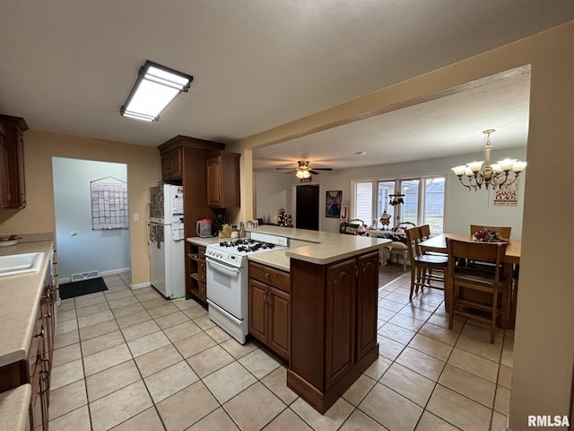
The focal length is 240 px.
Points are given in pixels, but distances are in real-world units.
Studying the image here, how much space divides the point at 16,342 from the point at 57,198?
4.29 metres

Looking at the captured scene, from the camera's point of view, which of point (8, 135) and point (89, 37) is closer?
point (89, 37)

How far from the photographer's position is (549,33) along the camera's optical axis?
125 centimetres

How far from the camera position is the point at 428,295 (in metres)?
3.60

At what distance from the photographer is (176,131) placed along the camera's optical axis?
307 cm

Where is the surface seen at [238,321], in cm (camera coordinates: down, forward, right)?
(101, 232, -47)

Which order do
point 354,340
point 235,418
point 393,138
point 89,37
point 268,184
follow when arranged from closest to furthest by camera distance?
point 89,37
point 235,418
point 354,340
point 393,138
point 268,184

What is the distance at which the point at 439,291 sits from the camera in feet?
12.4

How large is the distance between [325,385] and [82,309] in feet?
10.6

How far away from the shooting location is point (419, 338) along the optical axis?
2.46 metres

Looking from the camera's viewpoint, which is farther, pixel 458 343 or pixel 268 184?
pixel 268 184

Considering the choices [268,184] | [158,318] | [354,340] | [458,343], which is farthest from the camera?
[268,184]

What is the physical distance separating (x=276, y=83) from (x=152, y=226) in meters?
2.90

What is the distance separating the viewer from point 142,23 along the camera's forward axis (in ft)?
3.99

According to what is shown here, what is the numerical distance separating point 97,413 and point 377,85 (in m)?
3.04

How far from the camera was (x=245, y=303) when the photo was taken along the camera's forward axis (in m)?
2.30

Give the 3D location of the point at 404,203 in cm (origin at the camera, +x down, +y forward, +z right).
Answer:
(-28, 556, 273)

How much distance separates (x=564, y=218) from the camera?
1.24m

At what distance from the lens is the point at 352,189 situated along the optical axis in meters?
6.34

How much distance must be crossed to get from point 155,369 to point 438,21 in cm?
303

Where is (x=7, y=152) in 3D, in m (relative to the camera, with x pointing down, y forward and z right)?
(-0.68, 2.57, -2.98)

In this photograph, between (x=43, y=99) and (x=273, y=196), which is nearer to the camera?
(x=43, y=99)

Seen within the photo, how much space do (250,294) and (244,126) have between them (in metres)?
1.92
